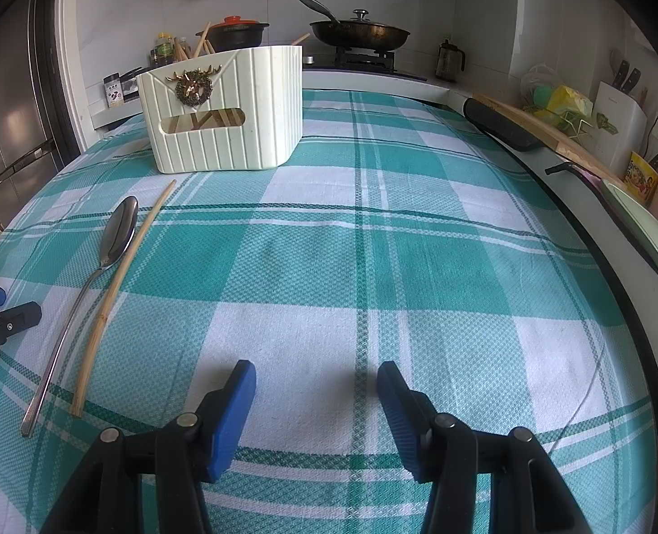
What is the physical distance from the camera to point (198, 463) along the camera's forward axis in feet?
0.178

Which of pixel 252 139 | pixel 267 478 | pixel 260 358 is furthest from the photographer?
pixel 252 139

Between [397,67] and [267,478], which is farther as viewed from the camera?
[397,67]

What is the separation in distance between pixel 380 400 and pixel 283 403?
4.2 cm

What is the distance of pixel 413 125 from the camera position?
1.363 feet

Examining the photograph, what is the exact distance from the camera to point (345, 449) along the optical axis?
0.097 meters

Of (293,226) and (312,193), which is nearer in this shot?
(293,226)

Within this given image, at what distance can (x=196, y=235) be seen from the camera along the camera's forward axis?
189 millimetres

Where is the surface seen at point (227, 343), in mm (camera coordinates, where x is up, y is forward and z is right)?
(-38, 130, -51)

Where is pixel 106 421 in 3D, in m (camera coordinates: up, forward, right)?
(-0.074, 0.088, -0.111)

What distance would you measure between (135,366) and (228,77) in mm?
233

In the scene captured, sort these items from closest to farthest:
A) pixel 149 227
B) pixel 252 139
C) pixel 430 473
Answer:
pixel 430 473
pixel 149 227
pixel 252 139

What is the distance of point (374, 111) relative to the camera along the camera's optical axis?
0.460 m

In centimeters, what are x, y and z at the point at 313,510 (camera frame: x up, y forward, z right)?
(-9.4, 7.7, -0.5)

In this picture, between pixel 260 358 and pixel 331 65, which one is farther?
pixel 331 65

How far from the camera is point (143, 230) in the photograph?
0.191 metres

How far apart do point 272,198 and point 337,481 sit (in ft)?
0.671

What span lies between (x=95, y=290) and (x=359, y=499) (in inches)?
8.14

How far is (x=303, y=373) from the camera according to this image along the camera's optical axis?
12.1 cm

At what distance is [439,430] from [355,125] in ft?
1.340

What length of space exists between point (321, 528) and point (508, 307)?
0.535 feet

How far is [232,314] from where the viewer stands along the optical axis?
0.466 feet

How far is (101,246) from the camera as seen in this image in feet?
0.555
